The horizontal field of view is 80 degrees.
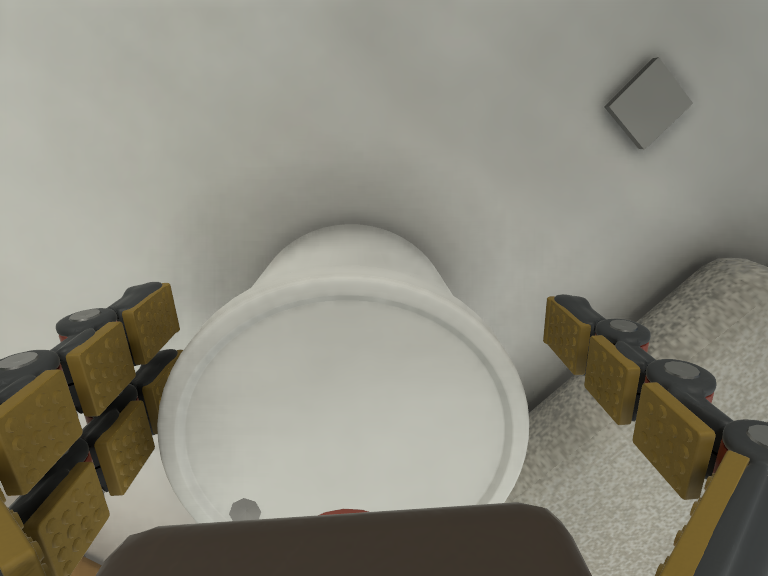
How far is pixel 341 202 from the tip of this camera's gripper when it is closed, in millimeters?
58

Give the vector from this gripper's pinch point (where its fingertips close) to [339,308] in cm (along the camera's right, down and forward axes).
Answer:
(-0.4, -1.0, -5.3)

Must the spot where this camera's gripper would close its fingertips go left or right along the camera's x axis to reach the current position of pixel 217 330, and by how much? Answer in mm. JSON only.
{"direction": "left", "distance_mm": 35}

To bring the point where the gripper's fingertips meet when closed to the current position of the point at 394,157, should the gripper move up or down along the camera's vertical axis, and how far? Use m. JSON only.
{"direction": "up", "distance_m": 0.068}

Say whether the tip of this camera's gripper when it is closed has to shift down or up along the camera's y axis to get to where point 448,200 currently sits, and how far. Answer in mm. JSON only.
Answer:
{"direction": "up", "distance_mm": 52}

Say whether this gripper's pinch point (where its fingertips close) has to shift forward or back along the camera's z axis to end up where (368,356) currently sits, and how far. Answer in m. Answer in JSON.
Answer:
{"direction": "back", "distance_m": 0.048}

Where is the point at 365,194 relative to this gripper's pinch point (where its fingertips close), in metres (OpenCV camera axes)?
(-0.001, -0.054, 0.025)

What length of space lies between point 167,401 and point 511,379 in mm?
92

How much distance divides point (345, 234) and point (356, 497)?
0.092m

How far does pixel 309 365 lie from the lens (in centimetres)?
12.0

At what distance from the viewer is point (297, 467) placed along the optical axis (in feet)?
0.433

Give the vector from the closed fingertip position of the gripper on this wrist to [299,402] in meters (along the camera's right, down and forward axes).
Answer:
(-0.016, 0.017, -0.044)

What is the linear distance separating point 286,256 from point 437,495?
0.095 metres

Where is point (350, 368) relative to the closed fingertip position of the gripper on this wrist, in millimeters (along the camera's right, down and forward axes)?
(-2, 7, -47)

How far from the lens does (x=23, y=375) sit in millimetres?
100

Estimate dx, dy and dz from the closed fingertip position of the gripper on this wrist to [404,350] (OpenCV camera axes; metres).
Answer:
(0.012, 0.002, -0.048)

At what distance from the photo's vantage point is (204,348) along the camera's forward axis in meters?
0.115

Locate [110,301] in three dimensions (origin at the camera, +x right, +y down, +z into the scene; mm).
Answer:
(-122, 6, 204)

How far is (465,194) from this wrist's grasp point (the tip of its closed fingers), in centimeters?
7.4

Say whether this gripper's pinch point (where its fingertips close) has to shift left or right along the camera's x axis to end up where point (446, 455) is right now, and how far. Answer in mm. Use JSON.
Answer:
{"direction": "right", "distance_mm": 25}
